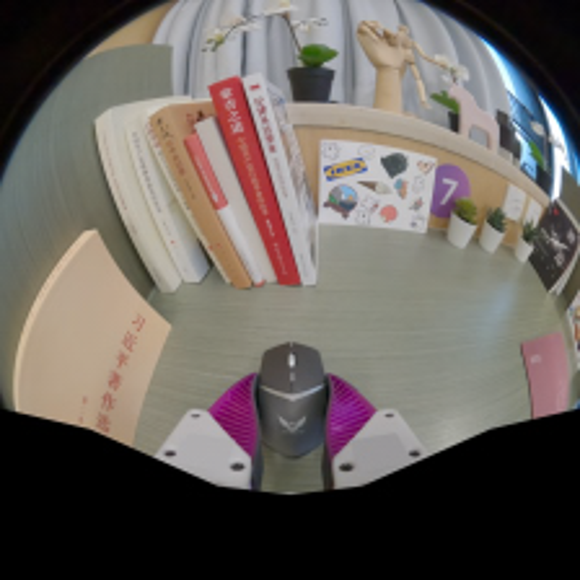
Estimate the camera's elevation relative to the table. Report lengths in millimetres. It's 206 mm up.
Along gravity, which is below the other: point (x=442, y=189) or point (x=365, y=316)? It's point (x=365, y=316).
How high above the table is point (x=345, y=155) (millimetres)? It's 125 mm up.
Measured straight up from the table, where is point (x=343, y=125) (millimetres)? Its height is 176 mm.
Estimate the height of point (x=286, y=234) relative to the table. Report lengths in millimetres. Its height is 78 mm.
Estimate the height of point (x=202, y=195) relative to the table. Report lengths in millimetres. It's 130 mm up.
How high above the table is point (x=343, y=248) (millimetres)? It's 0 mm up.
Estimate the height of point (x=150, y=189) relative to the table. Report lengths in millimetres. Its height is 147 mm.
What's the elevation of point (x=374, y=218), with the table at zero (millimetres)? Its height is 17 mm.
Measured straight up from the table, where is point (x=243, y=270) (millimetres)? It's 32 mm up.
